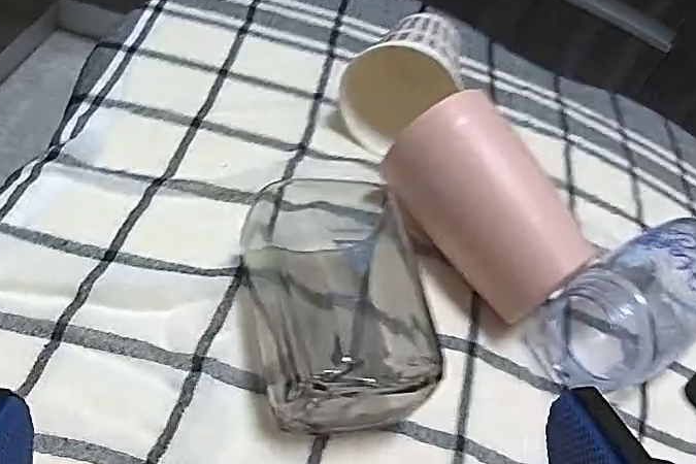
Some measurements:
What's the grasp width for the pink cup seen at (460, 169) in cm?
6.7
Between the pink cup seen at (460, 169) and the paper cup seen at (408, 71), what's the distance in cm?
7.5
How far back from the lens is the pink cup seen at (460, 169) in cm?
30.1
